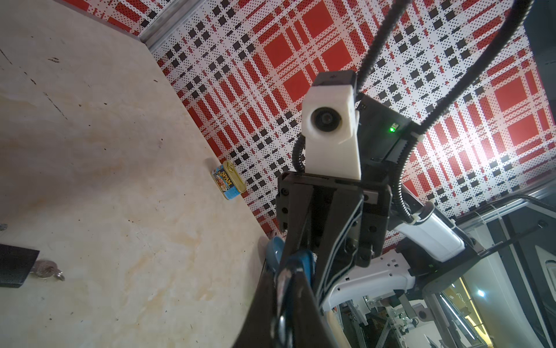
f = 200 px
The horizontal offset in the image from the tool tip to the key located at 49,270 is 0.238 m left.
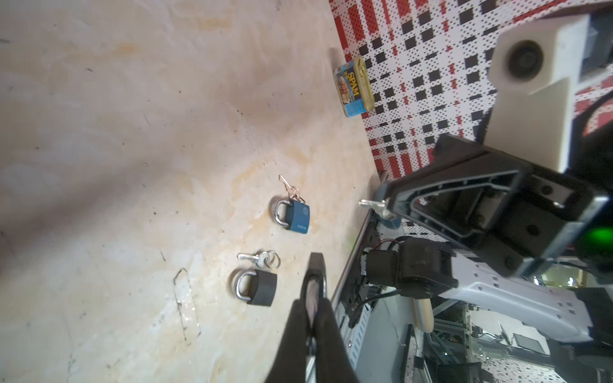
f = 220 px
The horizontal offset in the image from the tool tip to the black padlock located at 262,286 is 0.048 m left.
